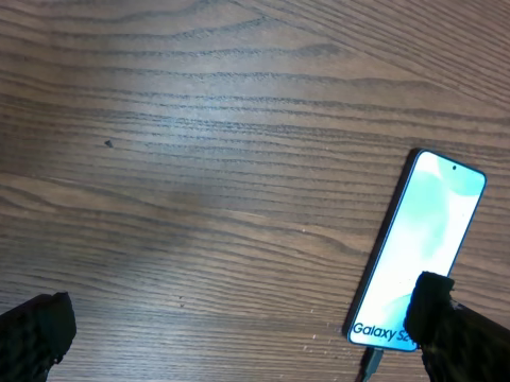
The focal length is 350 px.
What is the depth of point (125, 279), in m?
0.210
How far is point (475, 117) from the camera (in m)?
0.264
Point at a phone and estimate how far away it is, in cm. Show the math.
Location: (439, 189)
Endpoints: (376, 346), (451, 159)
Apparent size = sqrt((451 - 376)**2 + (346 - 159)**2) = 201 px
Real size ~ 15.5 cm
Distance = focal length * real size / apparent size = 350 * 15.5 / 201 = 27.0 cm
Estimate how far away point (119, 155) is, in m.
0.195
